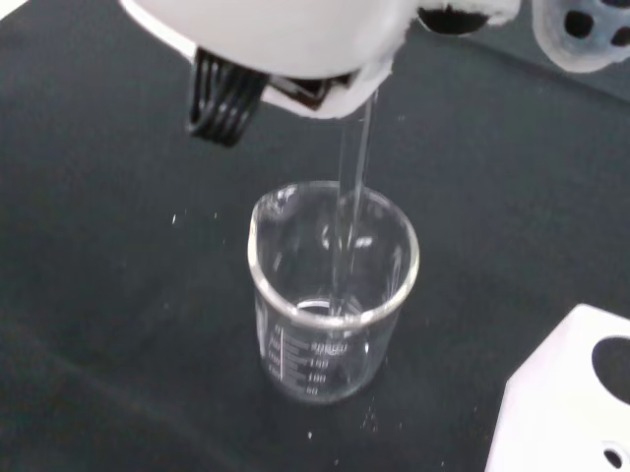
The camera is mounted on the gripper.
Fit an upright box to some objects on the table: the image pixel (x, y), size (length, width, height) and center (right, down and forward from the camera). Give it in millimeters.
clear glass beaker: [312, 355], [66, 64, 97], [5, 31, 274] mm

